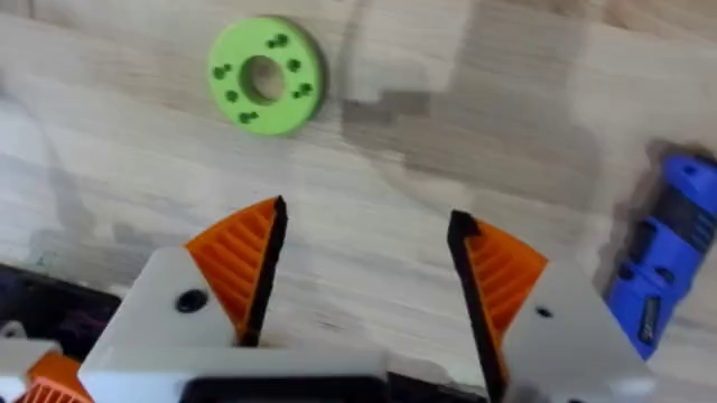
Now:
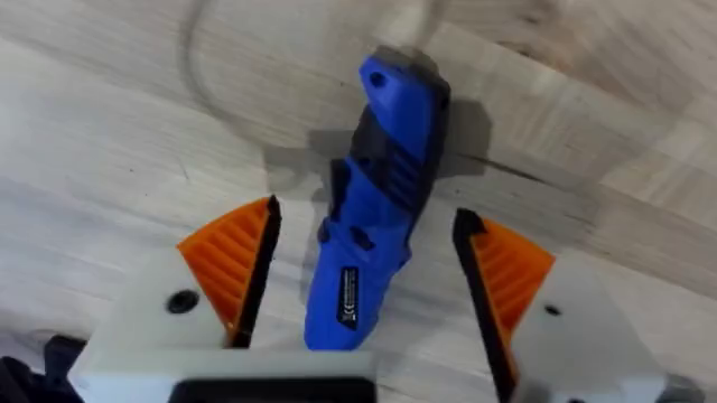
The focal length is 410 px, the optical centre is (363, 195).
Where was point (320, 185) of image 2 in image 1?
[608, 239]
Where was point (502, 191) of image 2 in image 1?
out of view
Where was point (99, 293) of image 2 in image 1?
[415, 329]
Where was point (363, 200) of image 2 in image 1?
[668, 248]
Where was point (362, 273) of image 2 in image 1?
[663, 301]
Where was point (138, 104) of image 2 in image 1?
[485, 196]
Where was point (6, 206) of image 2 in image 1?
[371, 269]
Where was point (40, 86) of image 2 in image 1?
[423, 191]
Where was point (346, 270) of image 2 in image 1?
[650, 299]
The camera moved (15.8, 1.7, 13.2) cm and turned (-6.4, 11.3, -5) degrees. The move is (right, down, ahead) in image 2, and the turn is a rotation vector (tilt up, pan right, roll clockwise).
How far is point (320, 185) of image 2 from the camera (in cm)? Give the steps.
Same point in image 1: (608, 239)
Lens distortion: small
With the camera's turn undone = (608, 239) rotated by (6.4, -11.3, 5) degrees = (505, 207)
Shift in x = 505 - 320 = 185 px
Pixels from centre = 505 - 363 = 142 px
Depth = (focal length * move right - pixels from centre * move ahead) / shift = (410 * 15.8 - 142 * 13.2) / 185 = (6478 - 1874.4) / 185 = 4603.6 / 185 = 24.9 cm
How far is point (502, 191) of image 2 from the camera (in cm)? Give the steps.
Same point in image 1: out of view, so can't triangulate
Depth by eye ~ 24.3 cm
